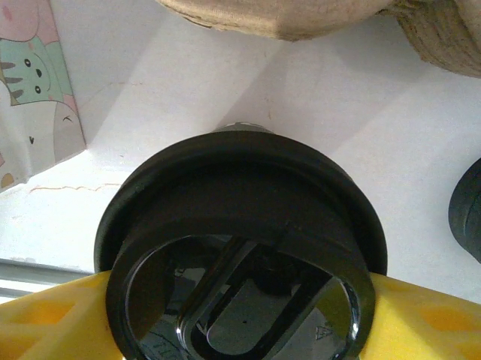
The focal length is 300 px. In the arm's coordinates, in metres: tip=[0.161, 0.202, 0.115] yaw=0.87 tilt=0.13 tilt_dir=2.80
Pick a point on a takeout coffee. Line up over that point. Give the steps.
Takeout coffee: pixel (240, 247)
Going straight down, the gripper lands at: (243, 285)
Gap right in the picture ≈ -0.001 m
Gap up in the picture ≈ 0.017 m
Picture right, in the arm's axes = (cos(yaw), sin(yaw)) = (cos(0.87), sin(0.87)) = (0.645, 0.764)
Picture up, in the arm's axes = (-sin(yaw), cos(yaw)) = (-0.764, 0.645)
Move = gap right · picture right + gap up · picture up = -0.001 · (0.645, 0.764) + 0.017 · (-0.764, 0.645) = (-0.014, 0.010) m
Goal = tip + move = (0.161, 0.202) + (-0.014, 0.010) = (0.147, 0.212) m
Length of the move = √((-0.014)² + 0.010²) = 0.017 m
Lined up to begin with (within 0.02 m)? 0.017 < 0.02, so yes
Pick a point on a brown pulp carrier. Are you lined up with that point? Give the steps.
Brown pulp carrier: pixel (278, 19)
Going straight down, the gripper lands at: (243, 285)
Gap right in the picture ≈ 0.008 m
Gap up in the picture ≈ 0.079 m
Picture right, in the arm's axes = (cos(yaw), sin(yaw)) = (cos(0.87), sin(0.87)) = (0.645, 0.764)
Picture up, in the arm's axes = (-sin(yaw), cos(yaw)) = (-0.764, 0.645)
Move = gap right · picture right + gap up · picture up = 0.008 · (0.645, 0.764) + 0.079 · (-0.764, 0.645) = (-0.055, 0.057) m
Goal = tip + move = (0.161, 0.202) + (-0.055, 0.057) = (0.106, 0.259) m
Length of the move = √((-0.055)² + 0.057²) = 0.079 m
Lined up (within 0.02 m)? 0.079 ≥ 0.02, so no
